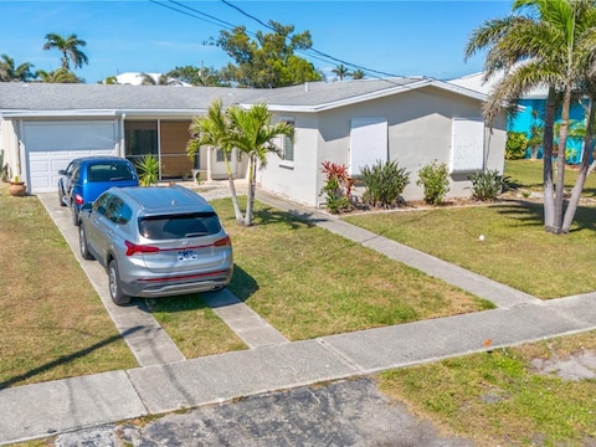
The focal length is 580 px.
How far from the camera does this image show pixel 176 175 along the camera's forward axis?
2318 centimetres

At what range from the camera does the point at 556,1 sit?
12407 mm

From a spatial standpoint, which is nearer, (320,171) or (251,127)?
(251,127)

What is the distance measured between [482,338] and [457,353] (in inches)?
27.2

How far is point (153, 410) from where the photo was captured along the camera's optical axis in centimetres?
601

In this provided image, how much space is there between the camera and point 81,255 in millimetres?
11617

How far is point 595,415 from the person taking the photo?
632 cm

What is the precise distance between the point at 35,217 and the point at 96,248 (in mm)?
5974

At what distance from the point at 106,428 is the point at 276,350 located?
2.55m

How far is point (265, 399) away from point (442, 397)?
197 cm

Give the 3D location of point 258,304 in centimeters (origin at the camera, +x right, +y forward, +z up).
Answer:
(-63, 928, -129)

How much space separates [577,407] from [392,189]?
11069 mm

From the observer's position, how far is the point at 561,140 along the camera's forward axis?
13.7 m

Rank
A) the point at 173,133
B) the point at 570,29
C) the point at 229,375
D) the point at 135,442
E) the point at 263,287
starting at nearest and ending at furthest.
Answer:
the point at 135,442 → the point at 229,375 → the point at 263,287 → the point at 570,29 → the point at 173,133

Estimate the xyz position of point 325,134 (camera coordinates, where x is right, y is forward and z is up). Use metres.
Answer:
(0.79, 16.78, 2.54)

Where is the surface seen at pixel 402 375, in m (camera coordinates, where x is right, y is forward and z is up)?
(1.24, 7.04, -1.81)

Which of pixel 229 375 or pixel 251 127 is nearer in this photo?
pixel 229 375

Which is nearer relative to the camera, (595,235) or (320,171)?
(595,235)

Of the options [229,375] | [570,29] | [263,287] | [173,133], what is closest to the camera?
[229,375]

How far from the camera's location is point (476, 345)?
796cm

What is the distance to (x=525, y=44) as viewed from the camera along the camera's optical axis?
508 inches

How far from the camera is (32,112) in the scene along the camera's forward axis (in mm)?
18061

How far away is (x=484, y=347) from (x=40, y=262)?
8.13 meters
